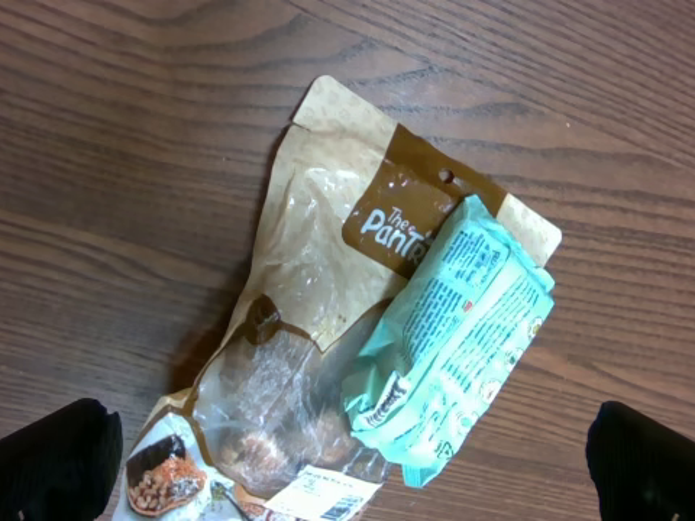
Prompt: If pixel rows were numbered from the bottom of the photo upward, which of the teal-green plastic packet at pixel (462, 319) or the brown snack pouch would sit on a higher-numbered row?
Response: The brown snack pouch.

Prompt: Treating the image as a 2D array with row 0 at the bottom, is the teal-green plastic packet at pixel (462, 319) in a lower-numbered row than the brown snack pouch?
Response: Yes.

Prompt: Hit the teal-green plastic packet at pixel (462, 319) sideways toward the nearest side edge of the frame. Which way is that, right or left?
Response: Right.

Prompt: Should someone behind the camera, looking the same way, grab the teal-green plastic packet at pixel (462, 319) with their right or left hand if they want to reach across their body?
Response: Left.

